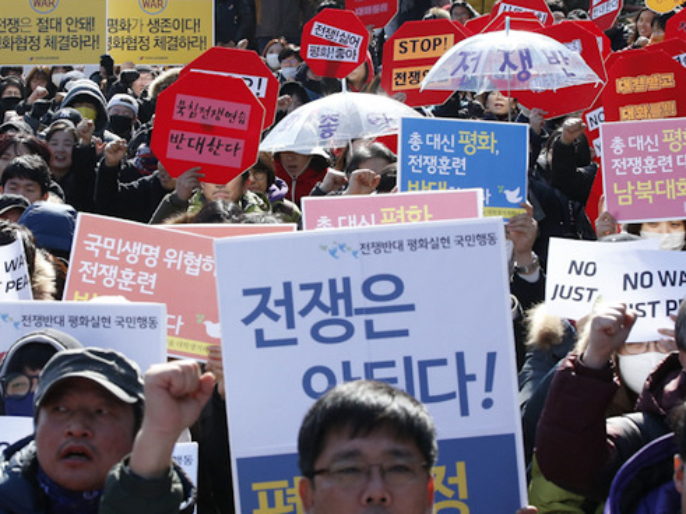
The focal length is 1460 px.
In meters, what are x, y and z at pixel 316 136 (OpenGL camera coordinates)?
(-0.15, 0.66, -7.97)

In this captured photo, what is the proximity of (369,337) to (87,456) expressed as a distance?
735 mm

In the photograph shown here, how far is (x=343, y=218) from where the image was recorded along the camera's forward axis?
201 inches

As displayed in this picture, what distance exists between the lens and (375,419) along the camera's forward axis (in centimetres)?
252

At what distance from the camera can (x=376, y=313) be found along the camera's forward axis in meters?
3.39

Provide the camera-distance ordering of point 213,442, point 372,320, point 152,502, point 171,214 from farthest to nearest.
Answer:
point 171,214 → point 213,442 → point 372,320 → point 152,502

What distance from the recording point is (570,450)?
11.3ft

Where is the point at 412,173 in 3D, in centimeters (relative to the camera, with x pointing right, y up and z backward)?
(30, 36, -628)

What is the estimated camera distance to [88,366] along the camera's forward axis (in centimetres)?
307

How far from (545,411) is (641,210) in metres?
2.83

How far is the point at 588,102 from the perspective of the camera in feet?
28.6

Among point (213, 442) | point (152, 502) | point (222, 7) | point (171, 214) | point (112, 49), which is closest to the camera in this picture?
point (152, 502)

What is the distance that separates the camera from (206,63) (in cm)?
826

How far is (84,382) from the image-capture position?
307 cm

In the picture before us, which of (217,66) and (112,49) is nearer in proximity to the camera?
(217,66)

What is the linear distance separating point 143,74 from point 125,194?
4.38m

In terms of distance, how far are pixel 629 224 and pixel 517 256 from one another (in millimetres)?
930

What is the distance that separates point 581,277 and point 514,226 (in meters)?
1.24

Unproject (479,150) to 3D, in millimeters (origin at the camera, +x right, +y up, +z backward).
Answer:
(573, 448, -6156)

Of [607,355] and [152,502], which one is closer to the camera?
[152,502]

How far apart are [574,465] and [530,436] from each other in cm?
81

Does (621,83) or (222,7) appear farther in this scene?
(222,7)

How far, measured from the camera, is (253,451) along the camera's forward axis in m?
3.36
